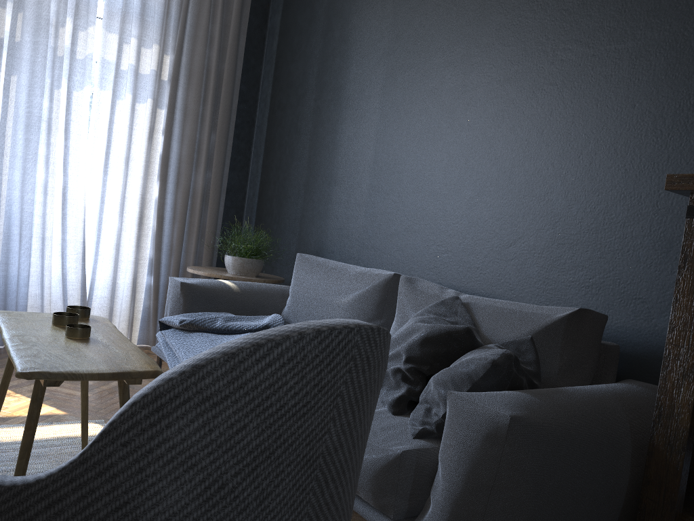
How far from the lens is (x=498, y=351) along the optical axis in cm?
160

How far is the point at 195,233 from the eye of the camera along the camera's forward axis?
13.6 feet

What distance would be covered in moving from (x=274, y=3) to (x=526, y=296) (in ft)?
10.5

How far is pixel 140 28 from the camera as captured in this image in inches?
150

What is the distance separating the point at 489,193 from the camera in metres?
2.55

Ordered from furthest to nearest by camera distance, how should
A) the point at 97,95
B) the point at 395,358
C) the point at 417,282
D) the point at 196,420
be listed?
1. the point at 97,95
2. the point at 417,282
3. the point at 395,358
4. the point at 196,420

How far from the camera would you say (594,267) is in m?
2.11

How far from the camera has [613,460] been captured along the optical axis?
148cm

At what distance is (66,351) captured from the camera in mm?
1462

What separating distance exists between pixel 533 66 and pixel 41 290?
3028 mm

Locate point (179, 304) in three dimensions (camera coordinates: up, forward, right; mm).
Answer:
(-170, 3000, -837)

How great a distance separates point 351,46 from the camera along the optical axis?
11.6ft

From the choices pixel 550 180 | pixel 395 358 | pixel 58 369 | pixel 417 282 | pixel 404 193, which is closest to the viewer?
pixel 58 369

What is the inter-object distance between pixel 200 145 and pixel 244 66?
0.75 meters

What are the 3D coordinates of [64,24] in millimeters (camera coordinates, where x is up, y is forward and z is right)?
(1446, 3545, -1669)

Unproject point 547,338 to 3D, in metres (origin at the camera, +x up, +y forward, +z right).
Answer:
(-0.21, 1.86, 0.62)

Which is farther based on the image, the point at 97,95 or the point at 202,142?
the point at 202,142

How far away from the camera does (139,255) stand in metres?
3.97

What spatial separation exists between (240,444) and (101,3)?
4168 mm

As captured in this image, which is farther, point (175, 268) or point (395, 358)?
point (175, 268)

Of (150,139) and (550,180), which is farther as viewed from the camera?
(150,139)

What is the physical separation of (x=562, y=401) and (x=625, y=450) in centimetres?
22

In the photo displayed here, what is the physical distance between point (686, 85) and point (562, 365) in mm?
971
